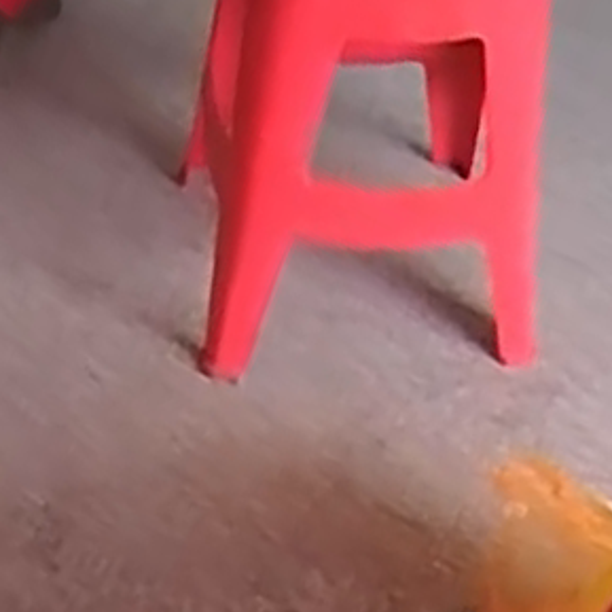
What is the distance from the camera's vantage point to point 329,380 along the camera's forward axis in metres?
1.541

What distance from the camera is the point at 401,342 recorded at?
5.194 ft

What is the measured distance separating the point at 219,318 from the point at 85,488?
24.0cm

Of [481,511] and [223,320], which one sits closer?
[481,511]

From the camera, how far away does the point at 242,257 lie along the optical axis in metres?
1.541

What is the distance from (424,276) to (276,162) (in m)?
0.274

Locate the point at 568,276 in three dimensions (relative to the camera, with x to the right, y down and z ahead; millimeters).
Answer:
(314, -36, 1679)

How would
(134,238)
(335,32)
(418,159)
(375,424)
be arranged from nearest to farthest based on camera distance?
1. (335,32)
2. (375,424)
3. (134,238)
4. (418,159)

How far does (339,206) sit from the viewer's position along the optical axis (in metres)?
1.489

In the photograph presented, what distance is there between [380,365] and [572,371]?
8.49 inches

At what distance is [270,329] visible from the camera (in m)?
1.580

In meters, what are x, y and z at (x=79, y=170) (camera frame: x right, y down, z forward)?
(-0.281, -0.169, 1.770)

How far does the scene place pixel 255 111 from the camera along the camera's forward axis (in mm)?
1463

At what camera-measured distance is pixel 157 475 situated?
4.708 ft

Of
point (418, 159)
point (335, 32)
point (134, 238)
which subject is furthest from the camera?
point (418, 159)

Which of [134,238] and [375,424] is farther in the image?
[134,238]

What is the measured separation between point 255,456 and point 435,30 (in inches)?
18.58

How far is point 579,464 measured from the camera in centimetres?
148.1

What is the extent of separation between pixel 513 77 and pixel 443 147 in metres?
0.496

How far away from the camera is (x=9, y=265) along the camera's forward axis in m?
1.649

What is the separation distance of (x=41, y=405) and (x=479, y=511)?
473 mm

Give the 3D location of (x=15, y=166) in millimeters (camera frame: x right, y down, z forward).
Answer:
(-356, -172, 1752)
